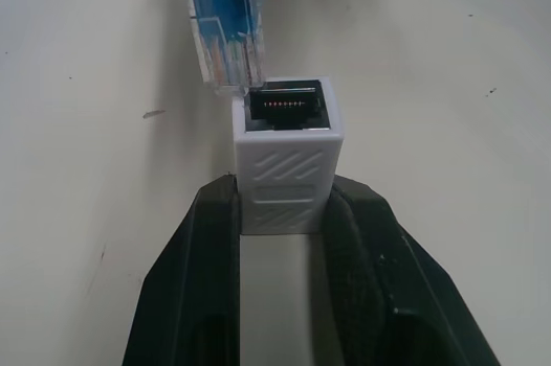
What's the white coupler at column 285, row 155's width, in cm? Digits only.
2.0
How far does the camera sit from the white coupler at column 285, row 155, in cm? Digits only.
8.1
